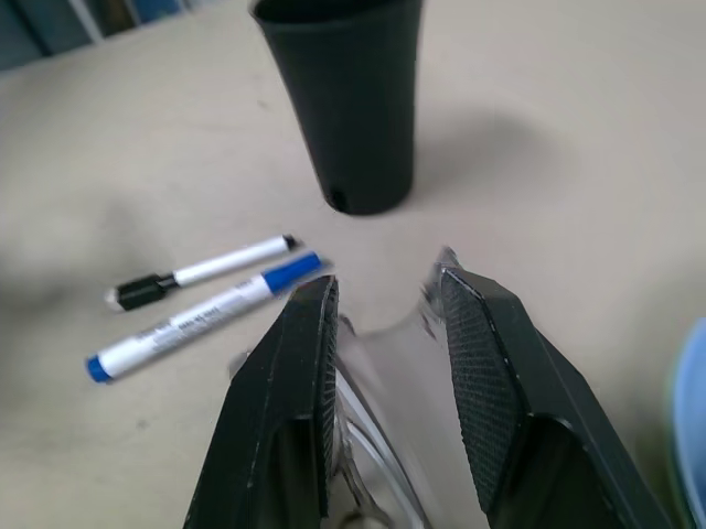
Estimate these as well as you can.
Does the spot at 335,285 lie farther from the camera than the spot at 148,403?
no

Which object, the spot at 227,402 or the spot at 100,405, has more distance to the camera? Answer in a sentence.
Seen from the camera, of the spot at 227,402 and the spot at 100,405 the further one is the spot at 100,405.

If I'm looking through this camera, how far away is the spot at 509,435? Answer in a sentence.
The camera is separated from the spot at 509,435 by 6.2 cm.

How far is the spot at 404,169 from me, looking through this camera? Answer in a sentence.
The camera is separated from the spot at 404,169 by 26.4 cm.

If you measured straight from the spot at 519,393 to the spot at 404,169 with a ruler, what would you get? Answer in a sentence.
A straight line from the spot at 519,393 to the spot at 404,169 would be 21.7 cm long.

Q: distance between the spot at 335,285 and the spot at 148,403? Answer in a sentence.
From the spot at 335,285 to the spot at 148,403 it is 16.0 cm.

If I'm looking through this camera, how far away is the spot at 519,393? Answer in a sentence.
By my estimate, the spot at 519,393 is 6.1 cm from the camera.

